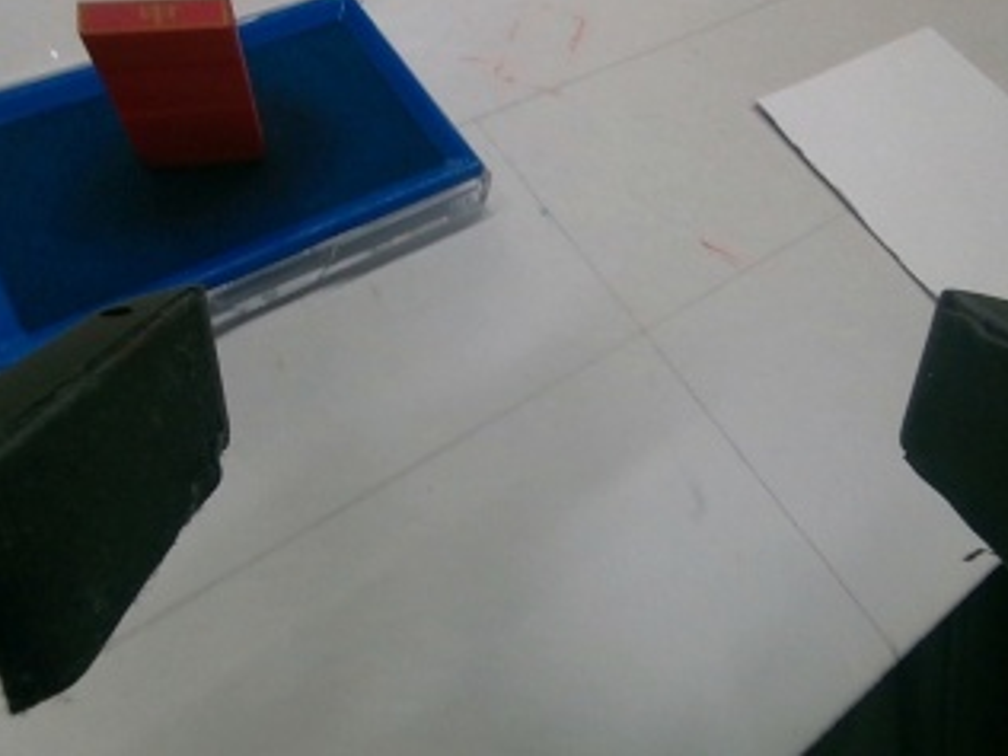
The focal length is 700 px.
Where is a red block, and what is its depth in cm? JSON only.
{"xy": [170, 78], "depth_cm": 16.6}
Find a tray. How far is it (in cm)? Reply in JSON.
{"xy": [368, 135], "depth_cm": 20.2}
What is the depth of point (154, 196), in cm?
18.4
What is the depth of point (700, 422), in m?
0.194
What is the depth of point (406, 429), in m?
0.181
